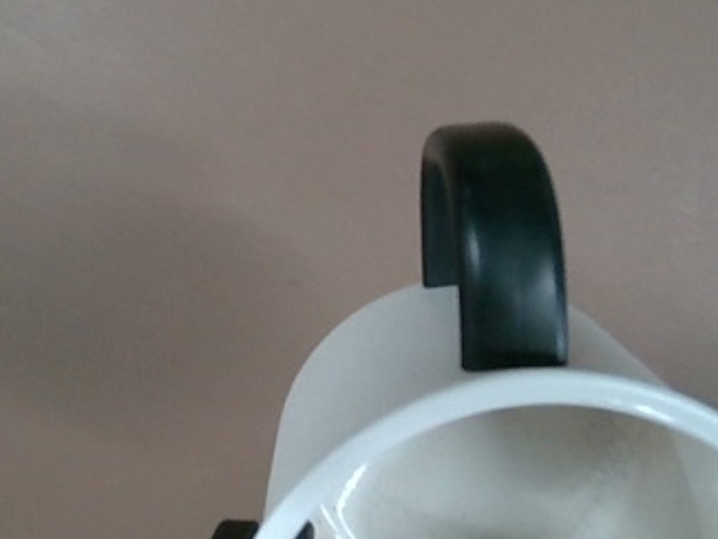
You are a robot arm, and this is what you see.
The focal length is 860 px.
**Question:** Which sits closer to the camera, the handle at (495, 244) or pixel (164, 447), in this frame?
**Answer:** the handle at (495, 244)

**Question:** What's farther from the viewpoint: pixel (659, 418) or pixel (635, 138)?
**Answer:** pixel (635, 138)

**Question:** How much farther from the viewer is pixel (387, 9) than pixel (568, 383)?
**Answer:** approximately 26.1 cm

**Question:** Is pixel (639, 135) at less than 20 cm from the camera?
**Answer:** no

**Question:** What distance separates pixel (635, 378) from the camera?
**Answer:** approximately 12.2 cm

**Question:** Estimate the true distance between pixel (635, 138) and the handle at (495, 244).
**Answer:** approximately 28.7 cm

